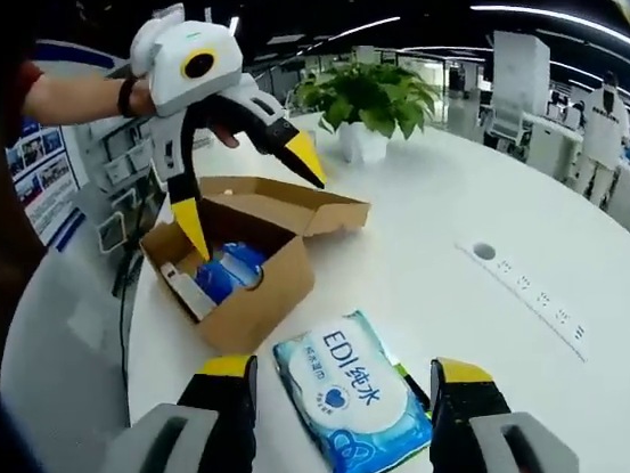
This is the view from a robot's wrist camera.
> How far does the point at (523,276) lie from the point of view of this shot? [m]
about 0.260 m
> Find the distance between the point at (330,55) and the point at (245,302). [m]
about 6.797 m
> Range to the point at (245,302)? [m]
about 0.233 m
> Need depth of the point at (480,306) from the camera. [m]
about 0.247 m
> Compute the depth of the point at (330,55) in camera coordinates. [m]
about 5.006 m
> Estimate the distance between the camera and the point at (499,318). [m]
about 0.224 m
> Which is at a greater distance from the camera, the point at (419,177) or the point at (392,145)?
the point at (392,145)
